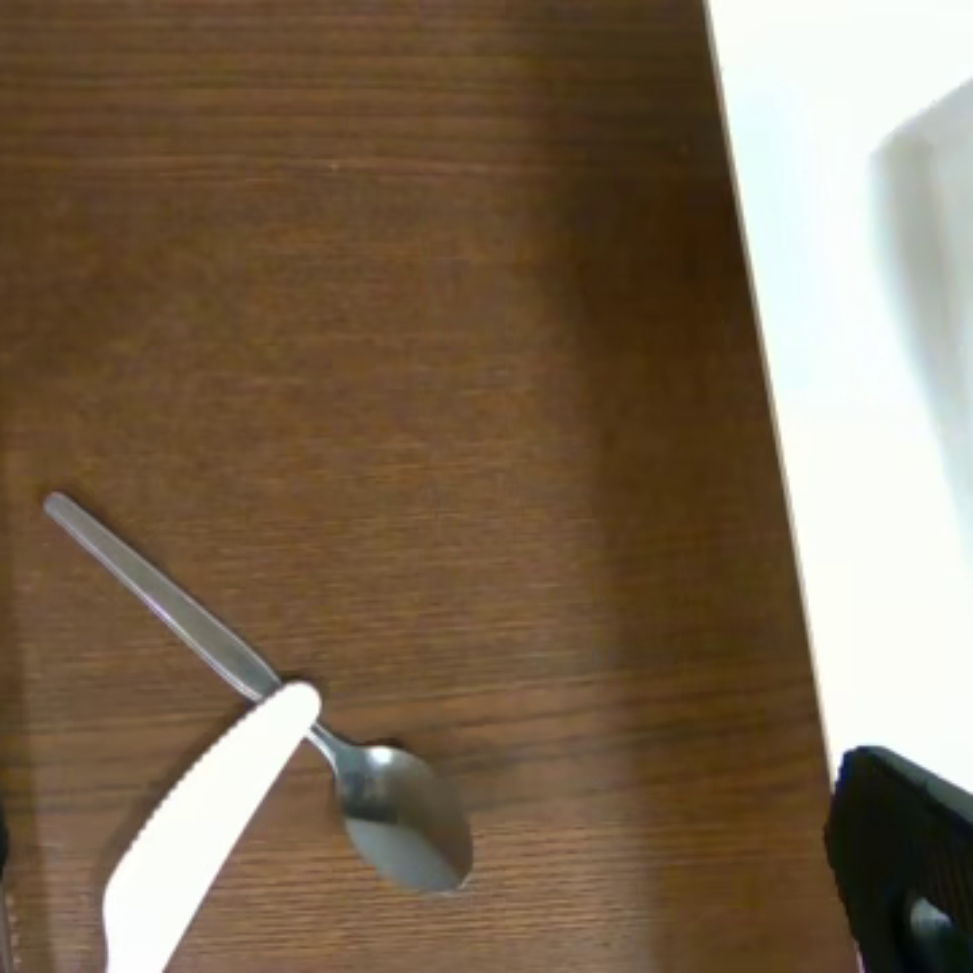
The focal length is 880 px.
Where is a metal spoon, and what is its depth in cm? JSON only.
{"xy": [409, 833], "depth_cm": 20.9}
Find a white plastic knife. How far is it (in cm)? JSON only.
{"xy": [168, 866], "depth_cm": 21.7}
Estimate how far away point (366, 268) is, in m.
0.237
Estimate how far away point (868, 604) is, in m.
0.234
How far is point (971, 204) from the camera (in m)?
0.232
